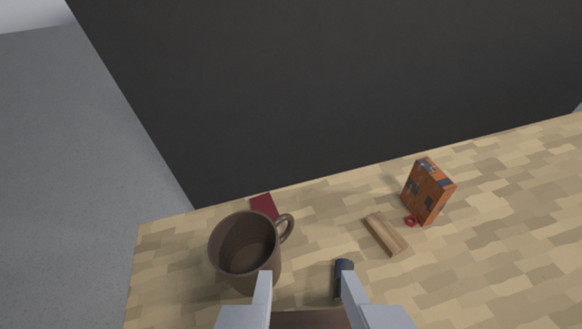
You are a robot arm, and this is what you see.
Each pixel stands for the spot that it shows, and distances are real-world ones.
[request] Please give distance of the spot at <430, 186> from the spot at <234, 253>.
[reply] 29 cm
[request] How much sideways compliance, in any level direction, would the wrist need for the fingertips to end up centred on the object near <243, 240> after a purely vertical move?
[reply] 12 cm
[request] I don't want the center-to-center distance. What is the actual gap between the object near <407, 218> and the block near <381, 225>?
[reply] 3 cm
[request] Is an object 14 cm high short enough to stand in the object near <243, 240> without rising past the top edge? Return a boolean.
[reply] false
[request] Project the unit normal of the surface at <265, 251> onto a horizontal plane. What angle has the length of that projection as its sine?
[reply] 0°
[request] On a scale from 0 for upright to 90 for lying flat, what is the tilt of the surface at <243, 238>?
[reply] 4°
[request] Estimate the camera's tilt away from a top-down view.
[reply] 43°
